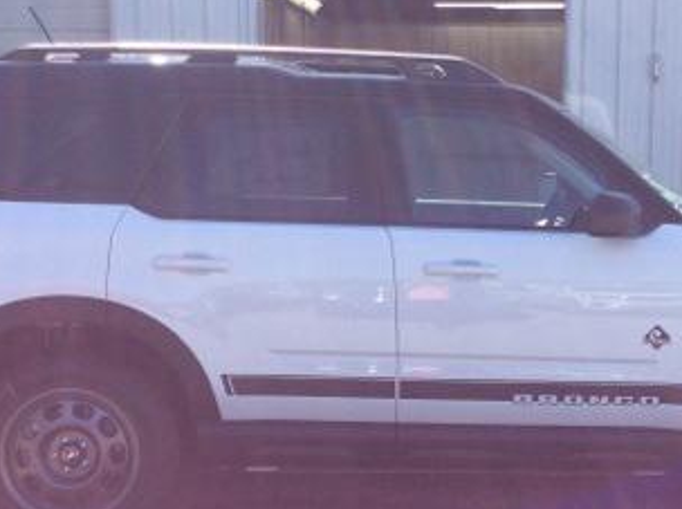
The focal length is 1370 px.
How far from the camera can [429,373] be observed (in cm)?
525

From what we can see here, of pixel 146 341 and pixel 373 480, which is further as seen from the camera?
pixel 373 480

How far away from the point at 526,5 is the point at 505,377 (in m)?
13.5

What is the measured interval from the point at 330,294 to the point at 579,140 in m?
1.15

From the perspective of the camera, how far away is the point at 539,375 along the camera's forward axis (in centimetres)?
521

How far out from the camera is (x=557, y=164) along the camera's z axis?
5354 millimetres

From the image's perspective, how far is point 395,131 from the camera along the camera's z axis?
542 cm

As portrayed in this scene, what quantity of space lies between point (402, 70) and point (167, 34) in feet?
23.1

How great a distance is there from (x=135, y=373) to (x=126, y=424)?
0.21 metres

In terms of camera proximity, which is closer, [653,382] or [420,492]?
[653,382]

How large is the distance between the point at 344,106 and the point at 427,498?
6.12ft

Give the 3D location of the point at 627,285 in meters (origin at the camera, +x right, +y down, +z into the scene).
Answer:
(1.08, 0.12, 5.14)

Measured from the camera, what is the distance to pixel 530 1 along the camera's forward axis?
1746cm

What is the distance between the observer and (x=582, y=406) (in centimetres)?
523

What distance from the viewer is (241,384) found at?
5325 millimetres

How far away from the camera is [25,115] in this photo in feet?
18.0

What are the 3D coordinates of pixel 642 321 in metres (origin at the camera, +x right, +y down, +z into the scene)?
(1.15, 0.26, 5.15)

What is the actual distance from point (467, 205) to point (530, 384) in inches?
29.1

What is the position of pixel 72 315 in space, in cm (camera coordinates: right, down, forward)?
(-102, 23, 533)

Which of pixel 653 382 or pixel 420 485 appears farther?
pixel 420 485

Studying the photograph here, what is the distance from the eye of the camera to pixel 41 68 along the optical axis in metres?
5.56
